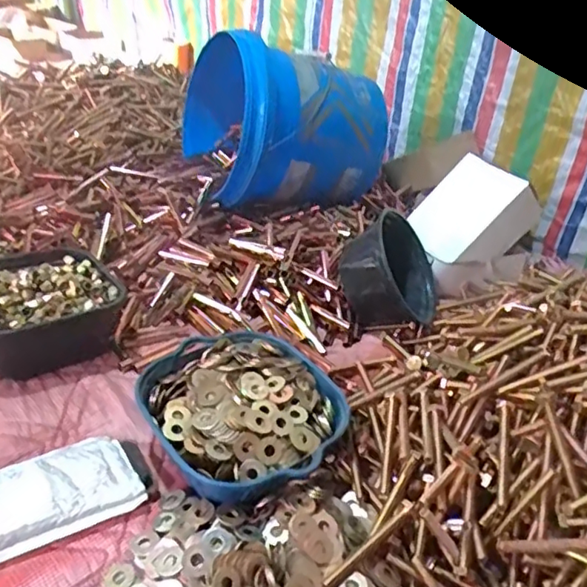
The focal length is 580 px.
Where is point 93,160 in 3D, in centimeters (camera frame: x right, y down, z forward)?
(-35.1, -23.4, 101.5)

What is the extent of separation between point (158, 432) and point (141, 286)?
0.301 metres

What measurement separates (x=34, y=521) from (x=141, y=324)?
0.297m

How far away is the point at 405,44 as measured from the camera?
3.860 feet

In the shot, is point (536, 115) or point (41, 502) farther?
point (536, 115)

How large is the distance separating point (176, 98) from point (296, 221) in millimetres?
499

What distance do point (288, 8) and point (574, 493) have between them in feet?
4.188

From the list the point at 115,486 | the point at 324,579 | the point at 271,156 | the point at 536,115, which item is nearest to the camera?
the point at 324,579

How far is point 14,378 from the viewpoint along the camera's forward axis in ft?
2.126

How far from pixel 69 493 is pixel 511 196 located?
27.47 inches

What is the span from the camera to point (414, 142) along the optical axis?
4.101 feet

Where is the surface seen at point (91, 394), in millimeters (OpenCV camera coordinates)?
(-221, 111, 633)

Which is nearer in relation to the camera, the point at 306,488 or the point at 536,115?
the point at 306,488

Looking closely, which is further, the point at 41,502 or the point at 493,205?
the point at 493,205

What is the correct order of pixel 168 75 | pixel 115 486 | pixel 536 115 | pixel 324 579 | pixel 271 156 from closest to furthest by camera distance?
1. pixel 324 579
2. pixel 115 486
3. pixel 271 156
4. pixel 536 115
5. pixel 168 75

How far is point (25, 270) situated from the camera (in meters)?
0.686

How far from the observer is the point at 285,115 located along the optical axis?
841 mm

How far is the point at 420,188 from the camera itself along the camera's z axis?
1111mm

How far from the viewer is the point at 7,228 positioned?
88.4 cm

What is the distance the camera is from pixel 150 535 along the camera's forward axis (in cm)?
50.9

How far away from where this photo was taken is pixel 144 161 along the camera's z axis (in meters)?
1.031

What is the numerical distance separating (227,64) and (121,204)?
0.976 feet

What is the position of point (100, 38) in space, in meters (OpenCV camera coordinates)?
(-0.767, -1.015, 2.296)
